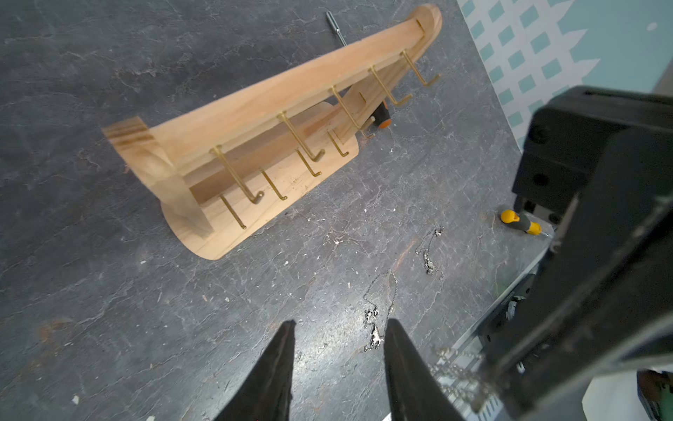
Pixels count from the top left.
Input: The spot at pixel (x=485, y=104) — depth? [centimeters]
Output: 54.1 cm
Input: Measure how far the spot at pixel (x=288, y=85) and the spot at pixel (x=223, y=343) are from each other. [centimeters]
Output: 24.3 cm
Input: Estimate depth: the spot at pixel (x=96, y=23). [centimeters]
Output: 25.0 cm
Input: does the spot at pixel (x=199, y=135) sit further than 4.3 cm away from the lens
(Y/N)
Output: Y
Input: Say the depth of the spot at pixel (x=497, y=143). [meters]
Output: 0.528 m
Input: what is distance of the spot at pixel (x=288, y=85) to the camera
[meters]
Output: 0.126 m
